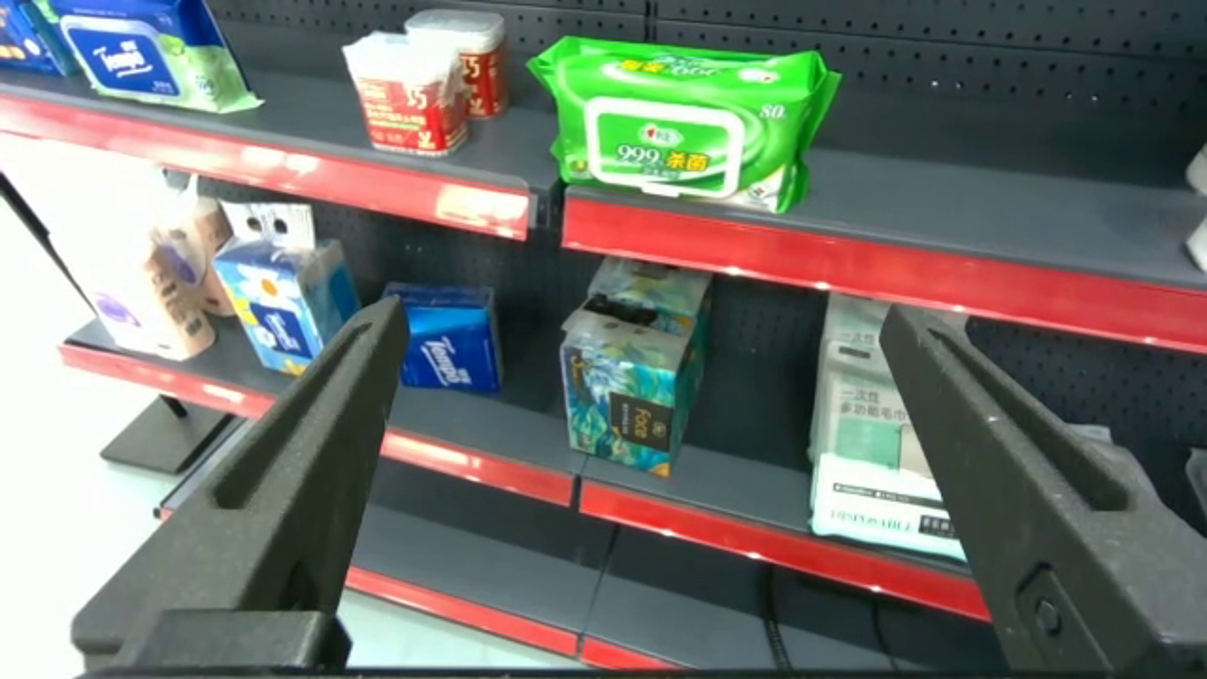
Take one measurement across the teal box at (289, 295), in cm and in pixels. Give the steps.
Real size ≈ 14.9 cm
Edges: (239, 320), (346, 268)
Size in pixels = sqrt((346 - 239)^2 + (320 - 268)^2) = 119 px
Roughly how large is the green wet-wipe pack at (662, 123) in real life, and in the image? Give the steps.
Real size ≈ 18.0 cm
Edges: (559, 116), (813, 134)
Size in pixels = sqrt((813 - 559)^2 + (134 - 116)^2) = 255 px
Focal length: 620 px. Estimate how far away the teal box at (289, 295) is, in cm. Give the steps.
Depth = focal length * real size / size in pixels = 620 * 14.9 / 119 = 77.6 cm
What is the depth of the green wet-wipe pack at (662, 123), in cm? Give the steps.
Depth = focal length * real size / size in pixels = 620 * 18.0 / 255 = 43.8 cm
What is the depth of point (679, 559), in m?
1.034
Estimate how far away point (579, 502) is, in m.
0.748
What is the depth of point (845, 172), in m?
0.518
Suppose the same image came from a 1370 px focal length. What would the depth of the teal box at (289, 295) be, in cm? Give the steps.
Depth = focal length * real size / size in pixels = 1370 * 14.9 / 119 = 171.5 cm
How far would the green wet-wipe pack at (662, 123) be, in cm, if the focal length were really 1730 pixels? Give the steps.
Depth = focal length * real size / size in pixels = 1730 * 18.0 / 255 = 122.1 cm
